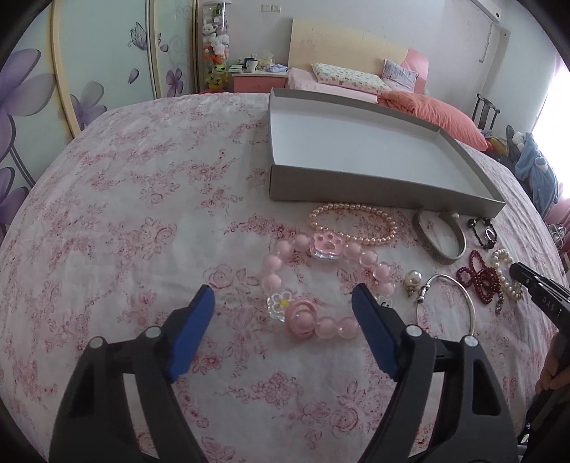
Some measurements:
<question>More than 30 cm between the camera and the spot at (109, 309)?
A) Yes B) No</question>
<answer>B</answer>
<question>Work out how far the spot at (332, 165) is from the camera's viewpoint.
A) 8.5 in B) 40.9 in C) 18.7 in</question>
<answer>A</answer>
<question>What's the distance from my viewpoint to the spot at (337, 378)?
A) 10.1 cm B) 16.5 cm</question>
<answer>A</answer>
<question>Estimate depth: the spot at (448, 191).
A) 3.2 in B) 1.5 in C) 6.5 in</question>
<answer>C</answer>
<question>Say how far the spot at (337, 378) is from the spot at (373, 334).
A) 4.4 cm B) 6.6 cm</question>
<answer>A</answer>
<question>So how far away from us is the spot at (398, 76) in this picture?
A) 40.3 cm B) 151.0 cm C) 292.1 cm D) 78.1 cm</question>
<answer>B</answer>
